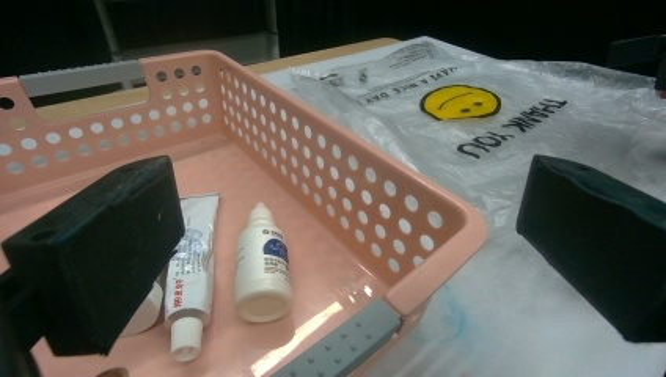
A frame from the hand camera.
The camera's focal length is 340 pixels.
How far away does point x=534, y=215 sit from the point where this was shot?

Around 8.0 cm

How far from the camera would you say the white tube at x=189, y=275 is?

Around 19.4 cm

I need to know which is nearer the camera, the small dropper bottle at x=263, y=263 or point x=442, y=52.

The small dropper bottle at x=263, y=263

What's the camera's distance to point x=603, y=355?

Around 18.5 cm

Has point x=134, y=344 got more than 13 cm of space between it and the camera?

Yes

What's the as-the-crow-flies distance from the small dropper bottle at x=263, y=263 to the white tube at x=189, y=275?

Around 4.5 cm

